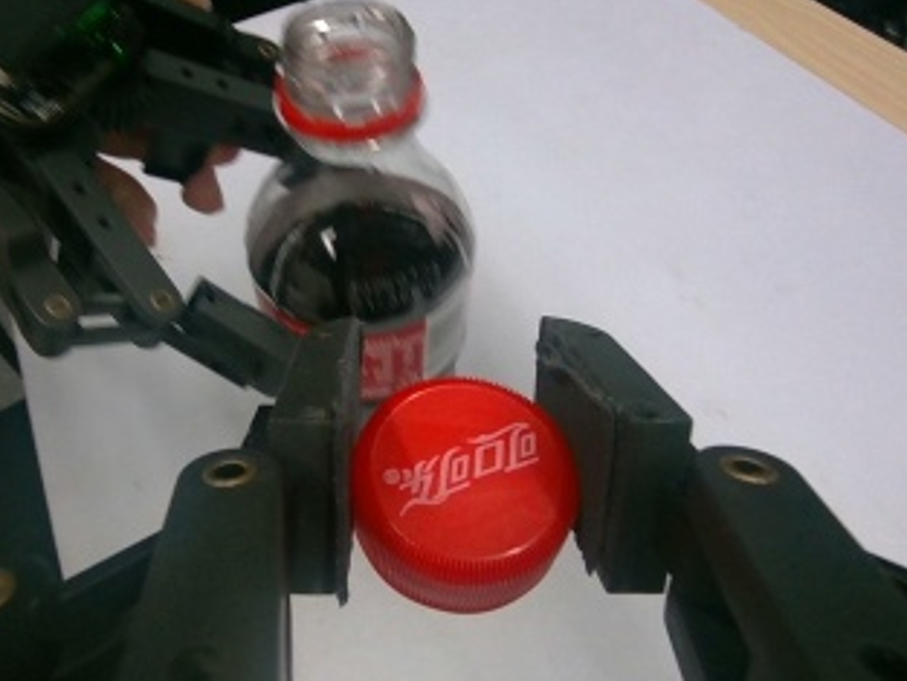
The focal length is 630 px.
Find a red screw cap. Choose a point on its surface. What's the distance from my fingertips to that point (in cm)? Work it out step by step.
Where the fingertips would meet: at (442, 369), depth: about 11.2 cm
Red screw cap: at (462, 494), depth: about 8.1 cm
Forward = object depth - fingertip depth = 8.1 - 11.2 = -3.1 cm
Right of the fingertips: about 0.0 cm
Down from the fingertips: about 1.4 cm
Total distance = sqrt(forward^2 + right^2 + down^2) = sqrt((-3.1)^2 + 0.0^2 + 1.4^2) = 3.4 cm
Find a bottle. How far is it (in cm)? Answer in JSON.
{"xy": [360, 233], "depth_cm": 14.7}
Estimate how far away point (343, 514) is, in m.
0.077
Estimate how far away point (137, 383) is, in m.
0.306
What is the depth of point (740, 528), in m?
0.060
